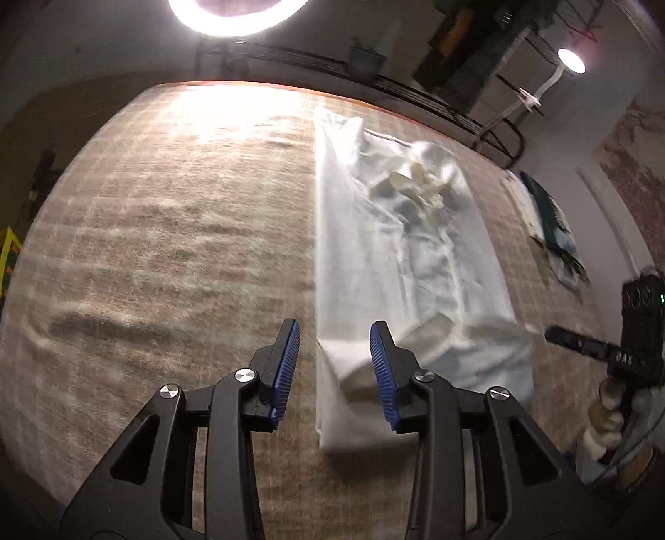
Question: Locate a beige cloth-covered table with one point.
Answer: (166, 233)

